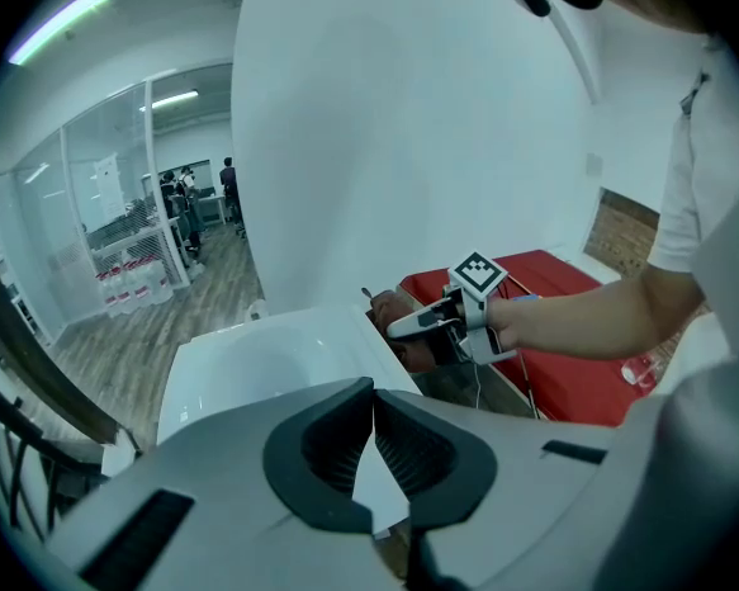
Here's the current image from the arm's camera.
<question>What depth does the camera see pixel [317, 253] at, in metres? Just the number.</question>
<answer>0.417</answer>
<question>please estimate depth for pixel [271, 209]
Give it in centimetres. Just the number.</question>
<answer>32.6</answer>
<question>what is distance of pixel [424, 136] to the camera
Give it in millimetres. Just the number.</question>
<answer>367</answer>
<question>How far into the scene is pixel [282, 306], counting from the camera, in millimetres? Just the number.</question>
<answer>445</answer>
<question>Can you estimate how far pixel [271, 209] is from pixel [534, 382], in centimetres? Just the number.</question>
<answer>61.5</answer>
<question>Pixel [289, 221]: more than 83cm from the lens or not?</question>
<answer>no</answer>
